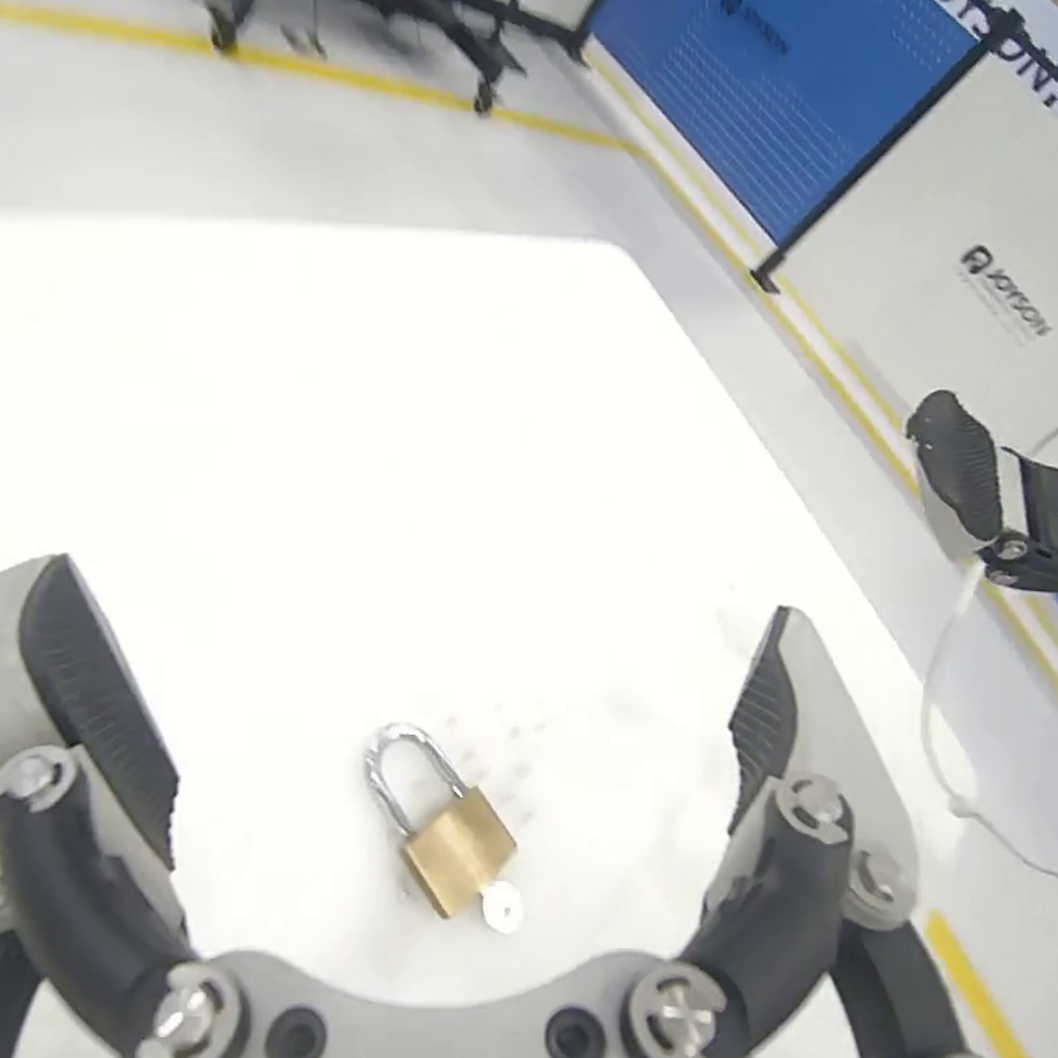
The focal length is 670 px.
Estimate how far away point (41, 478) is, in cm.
26.5
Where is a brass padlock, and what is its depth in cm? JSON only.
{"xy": [460, 848], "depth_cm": 28.2}
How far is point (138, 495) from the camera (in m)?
0.28
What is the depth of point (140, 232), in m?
0.35
